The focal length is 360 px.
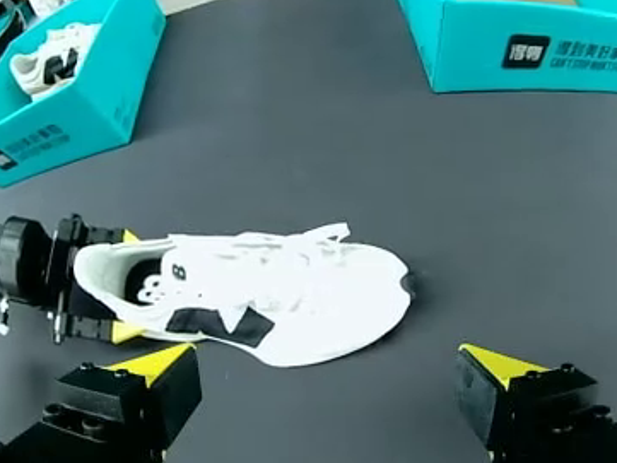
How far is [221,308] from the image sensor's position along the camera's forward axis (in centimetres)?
26.6

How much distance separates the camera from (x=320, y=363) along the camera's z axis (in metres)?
0.318

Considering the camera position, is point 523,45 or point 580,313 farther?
point 523,45

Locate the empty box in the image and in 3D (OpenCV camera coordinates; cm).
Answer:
(525, 14), at (22.1, -22.4, 27.0)

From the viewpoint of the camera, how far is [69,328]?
28.5cm

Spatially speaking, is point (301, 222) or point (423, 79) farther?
point (423, 79)

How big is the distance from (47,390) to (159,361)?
0.437 meters

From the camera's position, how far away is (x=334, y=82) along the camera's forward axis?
0.430 m

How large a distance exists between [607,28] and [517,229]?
278 millimetres

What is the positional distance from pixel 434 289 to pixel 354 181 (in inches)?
5.50

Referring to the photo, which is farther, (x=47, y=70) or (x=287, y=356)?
(x=47, y=70)

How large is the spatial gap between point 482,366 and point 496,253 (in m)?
0.271

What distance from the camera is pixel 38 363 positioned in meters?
0.372

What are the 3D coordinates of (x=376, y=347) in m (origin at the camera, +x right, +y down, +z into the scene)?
(0.062, 0.107, 0.314)

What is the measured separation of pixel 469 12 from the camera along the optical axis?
0.281 m

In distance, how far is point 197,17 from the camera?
55.0 centimetres

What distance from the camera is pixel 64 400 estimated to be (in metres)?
0.070

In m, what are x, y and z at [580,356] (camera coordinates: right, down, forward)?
(0.268, 0.128, 0.267)
